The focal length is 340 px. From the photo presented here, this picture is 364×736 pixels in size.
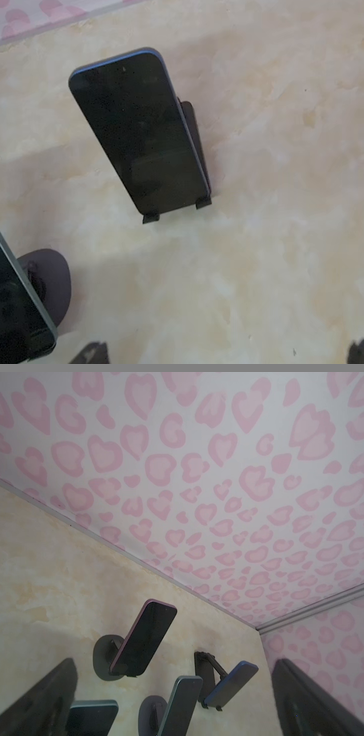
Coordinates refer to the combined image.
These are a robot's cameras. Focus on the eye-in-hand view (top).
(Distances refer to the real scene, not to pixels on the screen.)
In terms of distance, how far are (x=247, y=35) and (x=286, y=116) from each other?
0.123 metres

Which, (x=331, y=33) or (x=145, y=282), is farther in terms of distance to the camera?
(x=331, y=33)

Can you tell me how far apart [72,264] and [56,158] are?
0.124m

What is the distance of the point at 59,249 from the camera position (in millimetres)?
376

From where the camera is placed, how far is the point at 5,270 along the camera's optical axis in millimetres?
299

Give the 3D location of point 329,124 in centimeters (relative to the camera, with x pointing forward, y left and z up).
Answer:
(33.8, -15.8, 5.8)

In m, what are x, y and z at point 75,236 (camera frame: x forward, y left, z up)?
(0.376, 0.109, -0.053)

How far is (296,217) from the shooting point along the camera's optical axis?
31.4 centimetres

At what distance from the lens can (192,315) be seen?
31.2 centimetres

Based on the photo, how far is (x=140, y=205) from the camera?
1.071 feet

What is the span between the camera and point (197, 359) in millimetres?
297

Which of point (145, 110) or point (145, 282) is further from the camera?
point (145, 282)

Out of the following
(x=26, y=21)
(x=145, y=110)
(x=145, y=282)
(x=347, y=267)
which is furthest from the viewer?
(x=26, y=21)

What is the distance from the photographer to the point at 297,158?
334mm

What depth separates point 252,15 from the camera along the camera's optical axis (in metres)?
0.419

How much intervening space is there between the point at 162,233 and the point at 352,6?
1.118 ft

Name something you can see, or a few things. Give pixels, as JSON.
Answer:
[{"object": "folding stand", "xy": [195, 137]}]

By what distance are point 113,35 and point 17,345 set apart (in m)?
0.359
